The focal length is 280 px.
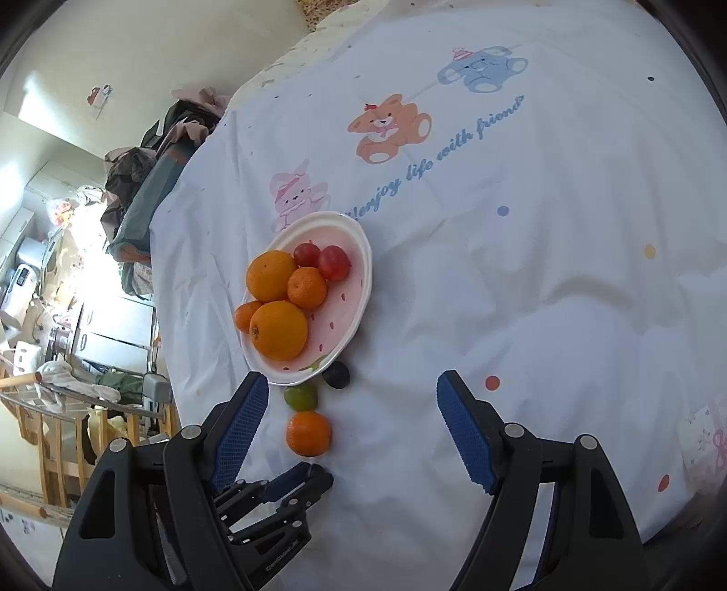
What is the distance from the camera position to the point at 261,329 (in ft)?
0.873

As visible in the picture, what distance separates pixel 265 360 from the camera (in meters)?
0.305

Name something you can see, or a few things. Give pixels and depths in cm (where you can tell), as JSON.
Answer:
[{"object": "plate", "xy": [359, 282]}, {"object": "white cloth", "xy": [523, 296], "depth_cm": 17.4}, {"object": "wooden rack", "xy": [59, 437]}]

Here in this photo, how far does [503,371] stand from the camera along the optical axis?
6.56 inches

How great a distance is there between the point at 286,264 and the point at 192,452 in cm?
26.1

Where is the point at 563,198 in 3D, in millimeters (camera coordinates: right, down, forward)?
(166, -82, 163)

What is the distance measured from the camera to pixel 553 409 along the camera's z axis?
0.438 feet

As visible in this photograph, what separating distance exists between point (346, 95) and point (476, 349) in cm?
45.4

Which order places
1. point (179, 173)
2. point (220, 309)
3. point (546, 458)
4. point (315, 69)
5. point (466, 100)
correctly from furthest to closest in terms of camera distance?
point (179, 173)
point (315, 69)
point (220, 309)
point (466, 100)
point (546, 458)

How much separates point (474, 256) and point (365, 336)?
0.375ft

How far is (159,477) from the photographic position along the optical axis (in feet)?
0.198

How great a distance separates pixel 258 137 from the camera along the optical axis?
51.4cm

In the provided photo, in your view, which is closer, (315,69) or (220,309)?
(220,309)

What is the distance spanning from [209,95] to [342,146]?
3.914ft

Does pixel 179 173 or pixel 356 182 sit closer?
pixel 356 182

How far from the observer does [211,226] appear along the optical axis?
50.7 centimetres

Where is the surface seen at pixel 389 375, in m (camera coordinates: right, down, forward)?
(0.030, 0.059, 0.219)

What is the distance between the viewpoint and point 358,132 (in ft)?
1.112
